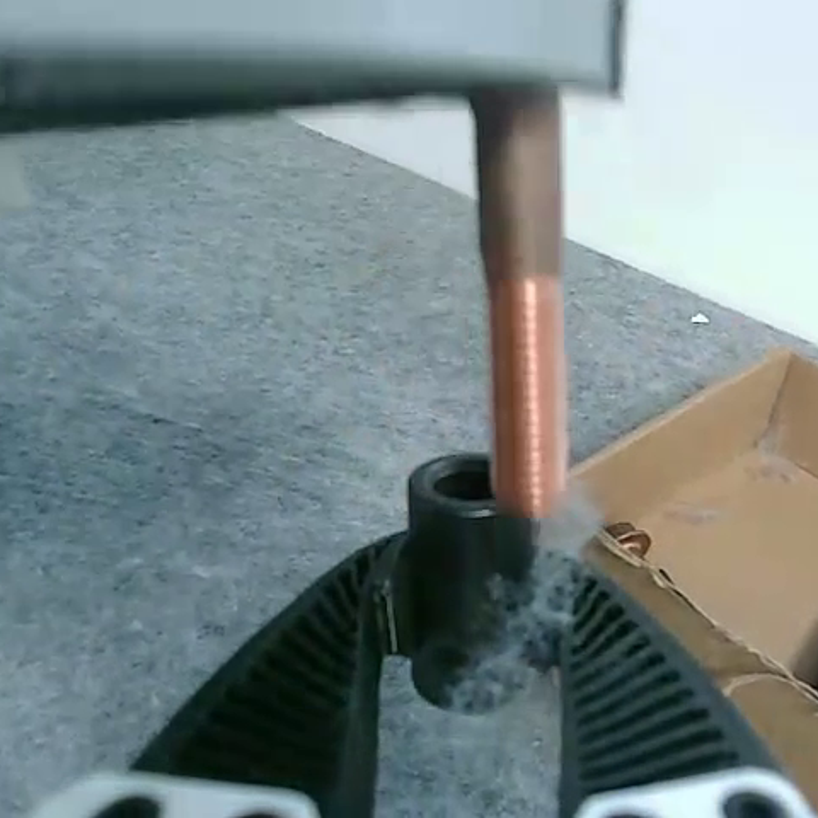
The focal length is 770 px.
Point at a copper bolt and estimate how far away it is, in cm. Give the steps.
Position in the image: (524, 305)
Endpoints: (516, 92), (527, 517)
Span in the image = √((527 − 516)² + (517 − 92)²) = 425 px
Actual span ≈ 5.5 cm
Depth = focal length × actual span ÷ span in the image = 770 × 5.5 ÷ 425 = 10.0 cm
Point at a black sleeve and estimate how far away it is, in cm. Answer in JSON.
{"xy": [457, 581], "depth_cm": 10.7}
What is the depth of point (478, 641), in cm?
10.8
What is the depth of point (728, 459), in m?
0.343
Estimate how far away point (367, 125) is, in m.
0.585
